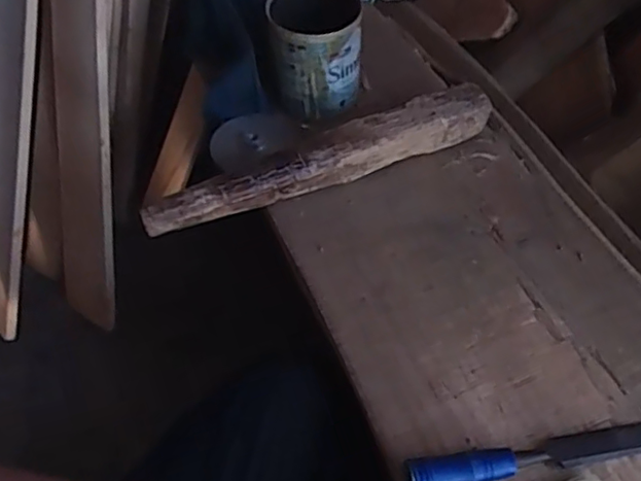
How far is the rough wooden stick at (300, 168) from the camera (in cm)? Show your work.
Opposite edges: (142, 224), (490, 102)
Actual size ≈ 38.8 cm
Size in the image = √((490 − 142)² + (224 − 102)²) = 369 px
Focal length ≈ 620 px
Distance = focal length × actual size / size in the image = 620 × 38.8 / 369 = 65.2 cm
